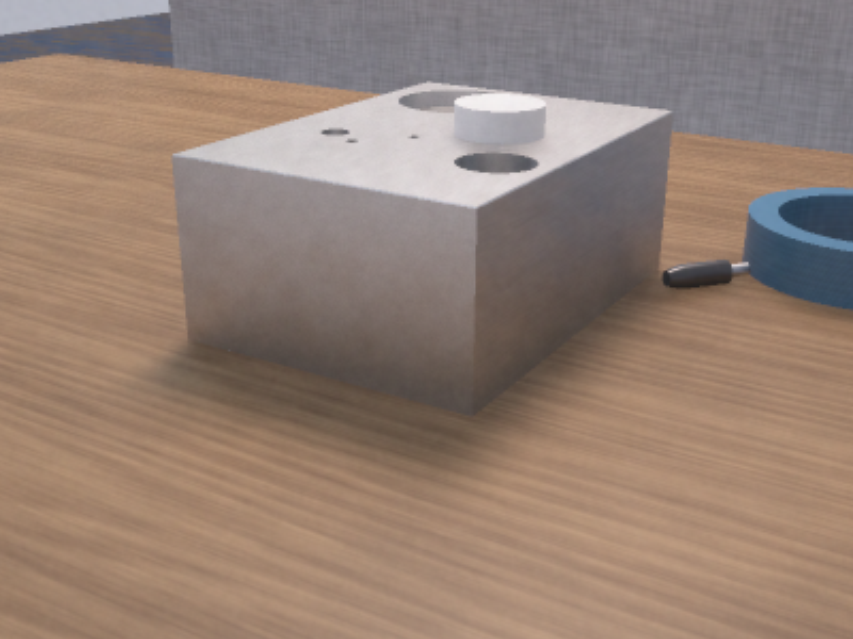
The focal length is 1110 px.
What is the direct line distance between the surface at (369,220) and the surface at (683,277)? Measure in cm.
16.4 centimeters.
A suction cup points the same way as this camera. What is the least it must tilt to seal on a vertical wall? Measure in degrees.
22°.
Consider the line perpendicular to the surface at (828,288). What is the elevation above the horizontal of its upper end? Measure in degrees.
0°.
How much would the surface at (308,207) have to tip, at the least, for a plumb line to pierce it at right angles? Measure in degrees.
90°.
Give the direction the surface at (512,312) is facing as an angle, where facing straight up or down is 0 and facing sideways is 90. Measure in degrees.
90°.
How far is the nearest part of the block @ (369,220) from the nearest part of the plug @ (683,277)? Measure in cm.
1.0 centimeters.
